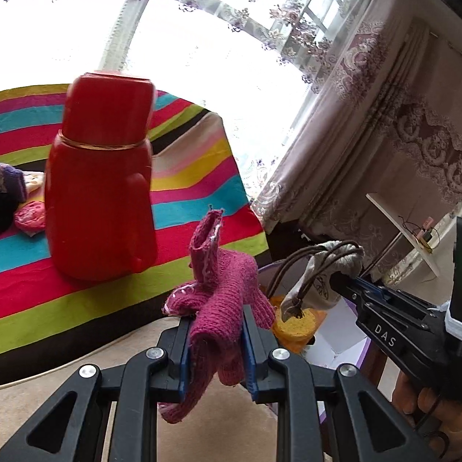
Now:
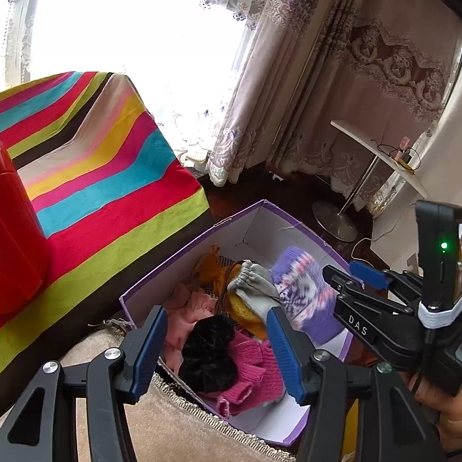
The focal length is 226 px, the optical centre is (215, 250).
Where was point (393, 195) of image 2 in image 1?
[408, 271]
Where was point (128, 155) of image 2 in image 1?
[208, 187]
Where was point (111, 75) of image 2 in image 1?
[207, 112]
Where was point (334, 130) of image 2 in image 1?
[367, 202]
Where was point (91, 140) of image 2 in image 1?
[176, 162]
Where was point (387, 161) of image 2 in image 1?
[409, 238]
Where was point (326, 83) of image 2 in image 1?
[369, 155]
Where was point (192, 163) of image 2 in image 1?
hidden
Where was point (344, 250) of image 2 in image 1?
hidden
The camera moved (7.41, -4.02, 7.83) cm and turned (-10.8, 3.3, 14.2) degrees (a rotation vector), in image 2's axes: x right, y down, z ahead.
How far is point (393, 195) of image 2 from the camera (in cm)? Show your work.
Match in image 1: (408, 271)
Lens distortion: too large to triangulate
Estimated depth ≈ 139.3 cm
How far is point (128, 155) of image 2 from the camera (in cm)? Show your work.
Match in image 1: (208, 187)
Lens distortion: too large to triangulate
Estimated depth ≈ 36.9 cm
